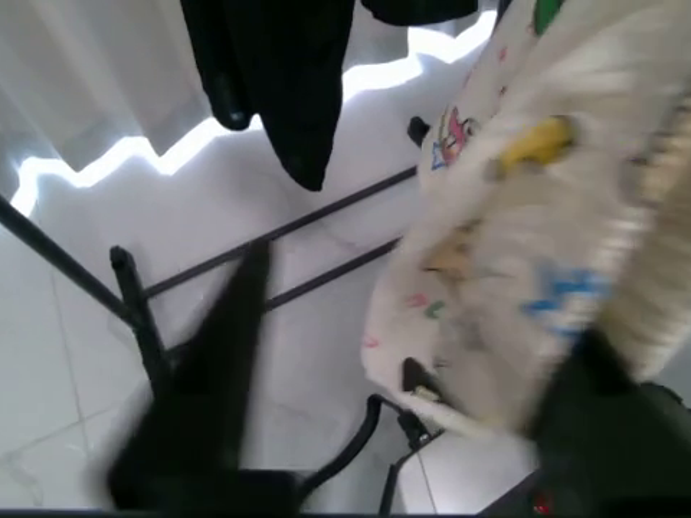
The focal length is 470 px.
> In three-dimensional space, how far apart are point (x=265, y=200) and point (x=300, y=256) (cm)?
14.9
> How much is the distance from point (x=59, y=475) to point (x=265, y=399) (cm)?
34.5
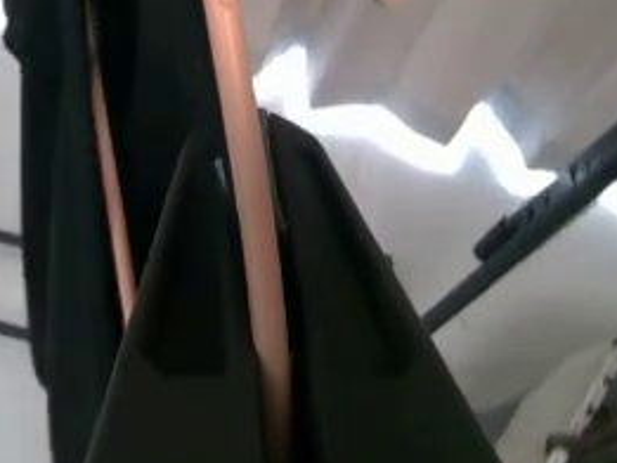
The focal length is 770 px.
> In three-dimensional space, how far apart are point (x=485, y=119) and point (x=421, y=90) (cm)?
14.4
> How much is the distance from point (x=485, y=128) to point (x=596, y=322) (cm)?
35.6
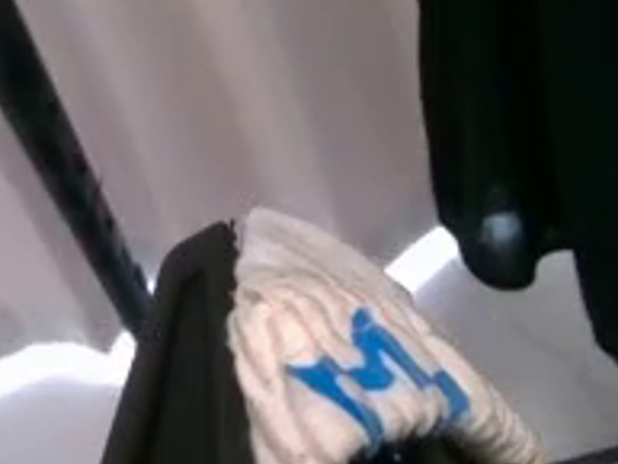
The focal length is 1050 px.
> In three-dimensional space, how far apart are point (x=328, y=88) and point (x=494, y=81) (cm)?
46.3
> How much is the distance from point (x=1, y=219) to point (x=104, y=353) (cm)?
21.6
